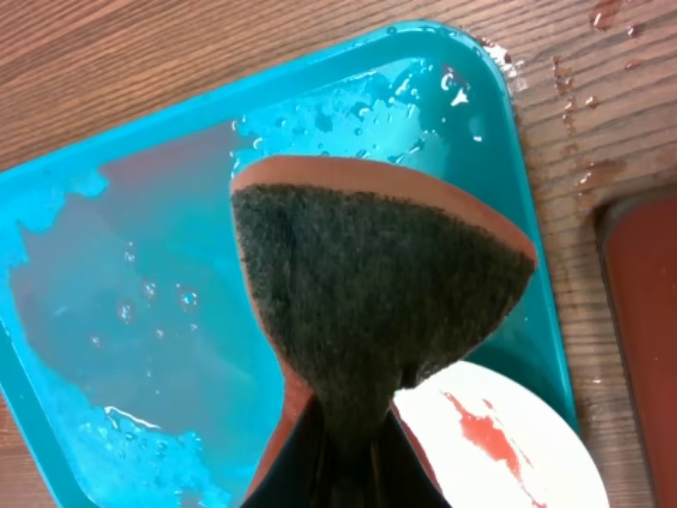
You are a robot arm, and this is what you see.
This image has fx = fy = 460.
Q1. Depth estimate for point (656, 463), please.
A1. 26 centimeters

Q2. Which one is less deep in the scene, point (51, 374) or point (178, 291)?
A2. point (178, 291)

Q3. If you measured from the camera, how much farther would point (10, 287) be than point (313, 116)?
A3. 10 centimeters

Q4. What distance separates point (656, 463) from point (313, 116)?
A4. 28 centimeters

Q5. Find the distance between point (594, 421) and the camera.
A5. 26 centimeters

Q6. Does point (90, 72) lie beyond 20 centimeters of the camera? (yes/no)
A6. yes

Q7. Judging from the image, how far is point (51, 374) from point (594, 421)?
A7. 39 centimeters

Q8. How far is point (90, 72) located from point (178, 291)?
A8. 15 centimeters

